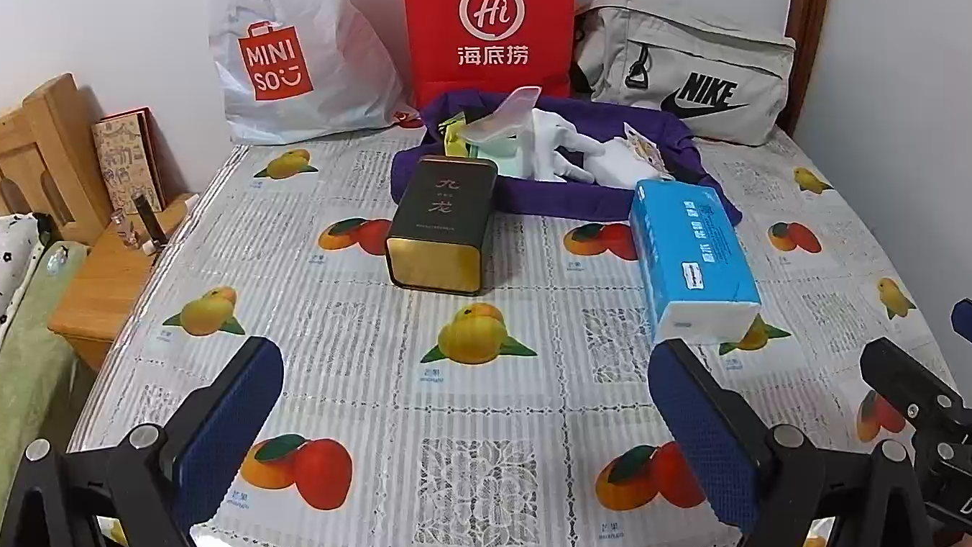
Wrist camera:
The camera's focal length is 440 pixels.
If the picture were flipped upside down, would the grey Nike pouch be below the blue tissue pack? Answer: yes
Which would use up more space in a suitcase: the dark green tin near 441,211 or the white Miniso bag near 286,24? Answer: the white Miniso bag
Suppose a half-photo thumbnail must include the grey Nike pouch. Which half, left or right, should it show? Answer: right
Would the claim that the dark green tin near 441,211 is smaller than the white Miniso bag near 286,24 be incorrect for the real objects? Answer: no
